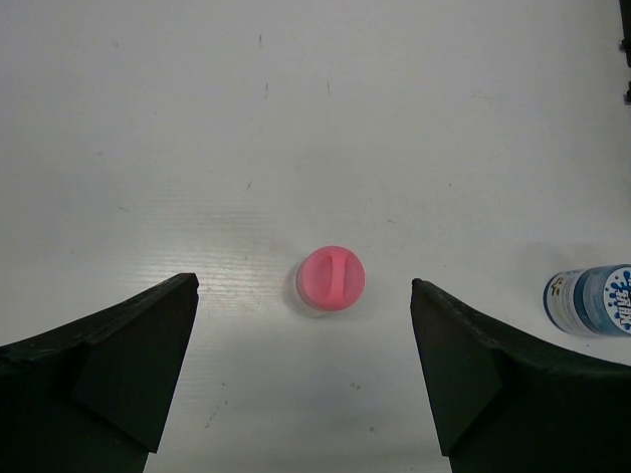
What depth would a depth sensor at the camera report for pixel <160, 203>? 363 mm
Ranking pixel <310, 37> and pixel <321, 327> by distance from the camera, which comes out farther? pixel <310, 37>
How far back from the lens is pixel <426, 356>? 125 mm
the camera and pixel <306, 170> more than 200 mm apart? yes
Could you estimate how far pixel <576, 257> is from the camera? 413 mm
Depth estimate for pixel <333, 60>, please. 416 mm
